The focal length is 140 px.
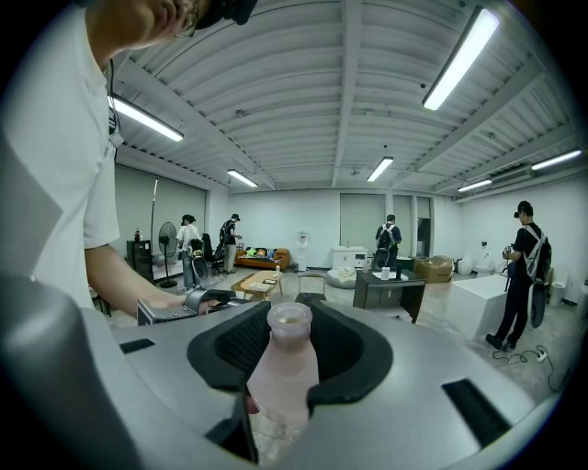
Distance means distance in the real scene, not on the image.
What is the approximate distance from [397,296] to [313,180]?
3.905 meters

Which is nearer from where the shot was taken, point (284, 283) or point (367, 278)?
point (367, 278)

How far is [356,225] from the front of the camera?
4.379 m

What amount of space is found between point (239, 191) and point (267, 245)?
2386 millimetres

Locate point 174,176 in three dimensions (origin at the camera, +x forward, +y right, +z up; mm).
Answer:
(2898, -3067, 1514)

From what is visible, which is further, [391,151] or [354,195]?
[354,195]

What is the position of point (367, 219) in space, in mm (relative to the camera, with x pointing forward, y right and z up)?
(4312, 2575, 470)

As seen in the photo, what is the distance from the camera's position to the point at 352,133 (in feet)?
6.302

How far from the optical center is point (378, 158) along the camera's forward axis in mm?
2551

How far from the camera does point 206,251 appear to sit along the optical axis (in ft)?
13.275

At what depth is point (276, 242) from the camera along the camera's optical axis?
4861mm

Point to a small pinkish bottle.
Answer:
(287,367)

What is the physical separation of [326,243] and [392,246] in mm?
2186

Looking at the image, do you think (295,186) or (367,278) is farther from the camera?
(295,186)

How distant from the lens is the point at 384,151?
227.0 centimetres

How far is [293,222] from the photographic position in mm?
4738

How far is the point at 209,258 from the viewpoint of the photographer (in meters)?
4.106

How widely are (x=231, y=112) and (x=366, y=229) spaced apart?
464.6cm
